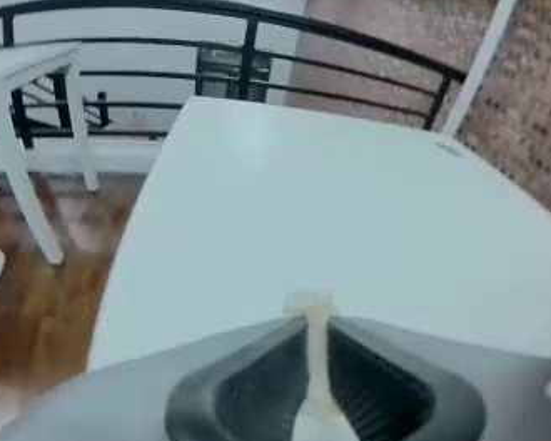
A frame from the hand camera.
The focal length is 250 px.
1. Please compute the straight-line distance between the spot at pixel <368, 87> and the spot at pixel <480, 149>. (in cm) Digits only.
171.2
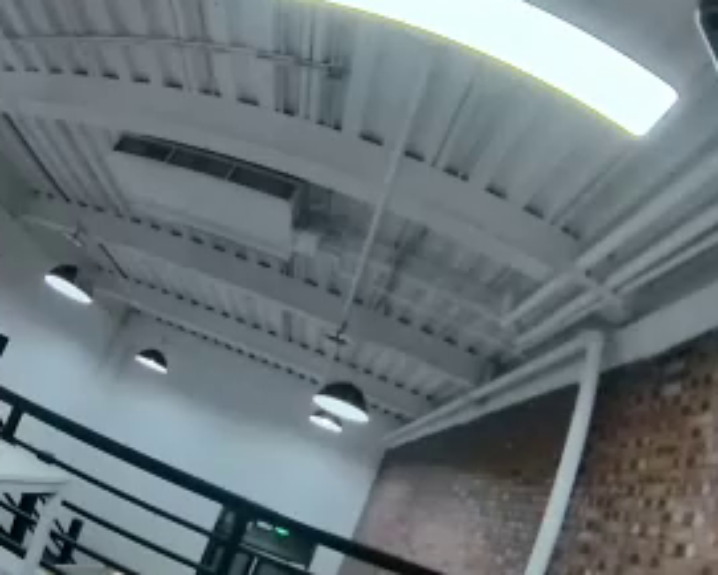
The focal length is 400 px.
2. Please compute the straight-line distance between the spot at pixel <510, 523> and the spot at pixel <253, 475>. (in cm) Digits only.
309.2
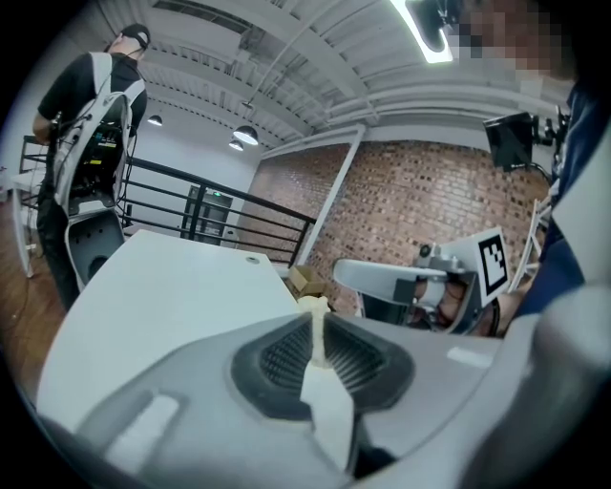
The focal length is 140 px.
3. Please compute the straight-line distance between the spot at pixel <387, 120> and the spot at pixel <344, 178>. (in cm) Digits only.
105.6
